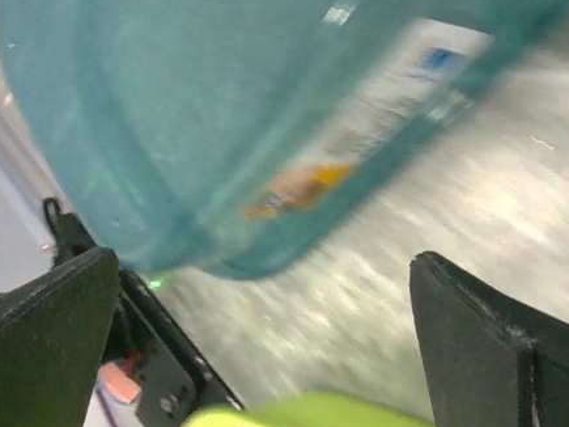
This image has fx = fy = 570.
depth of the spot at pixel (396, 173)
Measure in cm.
27.3 cm
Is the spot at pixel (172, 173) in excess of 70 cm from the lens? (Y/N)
N
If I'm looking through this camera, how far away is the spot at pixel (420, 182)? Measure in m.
0.267 m
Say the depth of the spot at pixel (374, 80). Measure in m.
0.206 m
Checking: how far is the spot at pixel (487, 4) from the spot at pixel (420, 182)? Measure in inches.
3.3 in
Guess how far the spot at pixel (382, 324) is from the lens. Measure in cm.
30.4 cm
